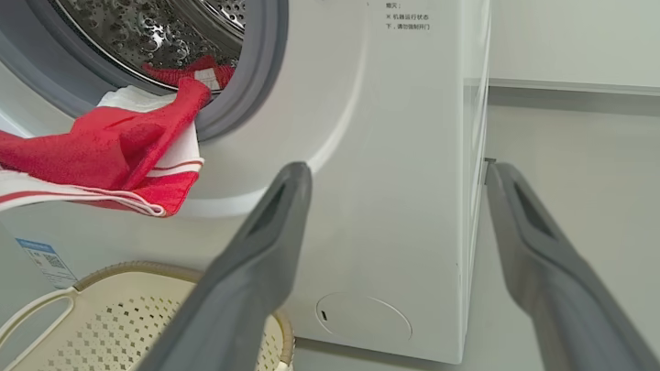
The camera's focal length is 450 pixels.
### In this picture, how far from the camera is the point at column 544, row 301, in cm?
7.2

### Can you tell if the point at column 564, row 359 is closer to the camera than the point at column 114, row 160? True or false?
True.

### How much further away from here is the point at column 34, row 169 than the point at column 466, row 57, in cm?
6.1

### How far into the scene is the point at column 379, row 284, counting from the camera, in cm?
42.9

